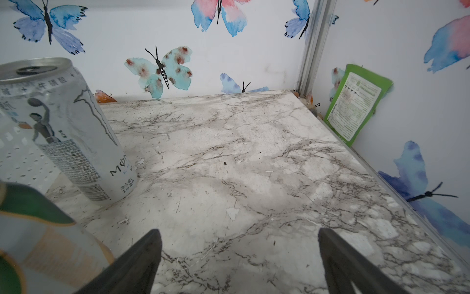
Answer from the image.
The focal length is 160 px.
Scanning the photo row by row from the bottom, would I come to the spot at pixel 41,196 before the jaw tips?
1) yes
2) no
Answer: 2) no
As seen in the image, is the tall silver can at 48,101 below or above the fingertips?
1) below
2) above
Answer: 2) above
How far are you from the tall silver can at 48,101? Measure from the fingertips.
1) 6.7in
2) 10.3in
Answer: 1) 6.7in
